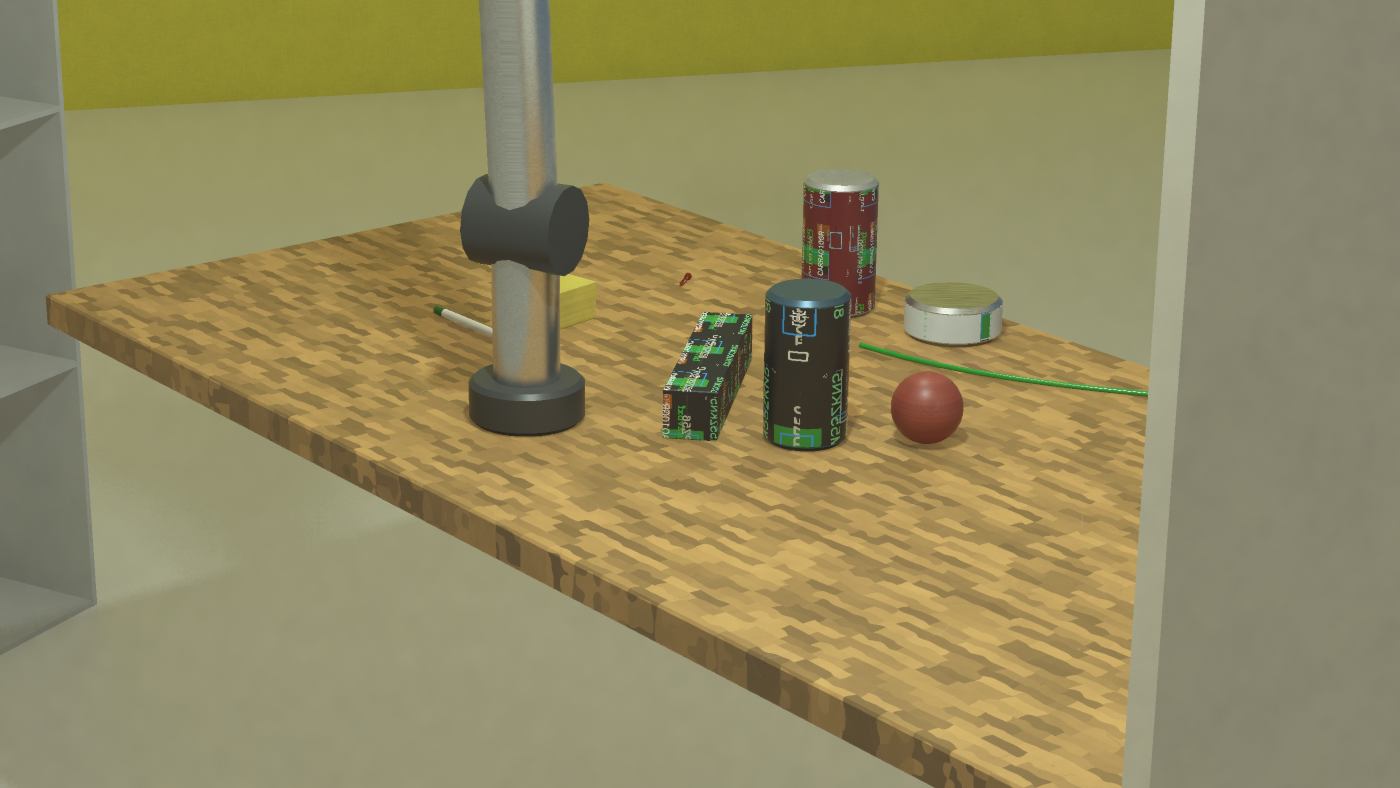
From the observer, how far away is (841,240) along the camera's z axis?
2.46 metres

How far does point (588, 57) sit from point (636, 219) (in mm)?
3287

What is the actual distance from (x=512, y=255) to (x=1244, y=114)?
2.728ft

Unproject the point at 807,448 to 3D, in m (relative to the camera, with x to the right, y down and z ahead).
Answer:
(0.083, 0.042, 2.173)

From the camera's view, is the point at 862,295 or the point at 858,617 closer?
the point at 858,617

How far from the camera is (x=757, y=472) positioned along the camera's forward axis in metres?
2.13

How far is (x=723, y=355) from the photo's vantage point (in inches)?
89.24

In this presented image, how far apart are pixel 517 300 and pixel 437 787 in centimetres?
93.4

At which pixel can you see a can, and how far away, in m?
(806,364), 2.150 m

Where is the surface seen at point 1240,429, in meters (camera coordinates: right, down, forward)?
(0.292, 0.019, 1.520)

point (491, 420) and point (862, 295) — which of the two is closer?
point (491, 420)

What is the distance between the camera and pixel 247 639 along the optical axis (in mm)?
3315

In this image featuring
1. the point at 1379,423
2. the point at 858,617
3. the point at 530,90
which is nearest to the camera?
the point at 1379,423

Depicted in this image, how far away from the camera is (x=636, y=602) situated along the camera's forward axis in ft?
6.29

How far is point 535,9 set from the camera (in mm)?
2099

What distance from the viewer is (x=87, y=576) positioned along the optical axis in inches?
133.54

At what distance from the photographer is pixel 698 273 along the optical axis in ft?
8.59

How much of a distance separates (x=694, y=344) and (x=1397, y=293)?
2.674ft
